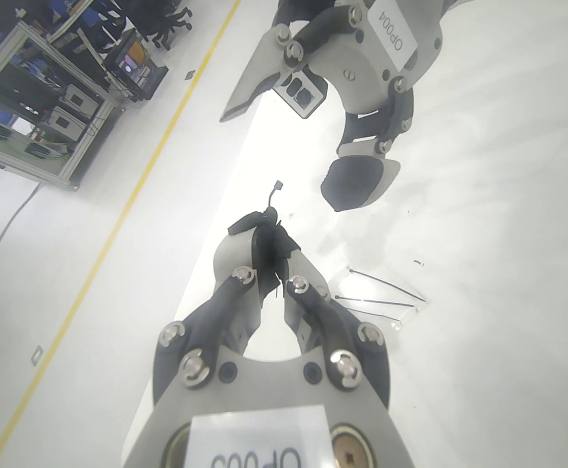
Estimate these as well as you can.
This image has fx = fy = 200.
The image puts the white table at (465, 221) at a depth of 26.7cm.
Of the two, the surface at (289, 377) and the surface at (407, 444), the farther is the surface at (407, 444).
The direct distance between the surface at (407, 444) and the white table at (465, 221) works out to 27.9cm.
The camera sees the surface at (342, 357) at a depth of 6.3cm.
The distance separating the surface at (76, 192) and the surface at (289, 377) is roughly 330.9cm.
In camera coordinates, the surface at (416, 370) has a depth of 23.7cm.
A string stretched from the surface at (416, 370) to the surface at (342, 357) would measure 26.1cm.
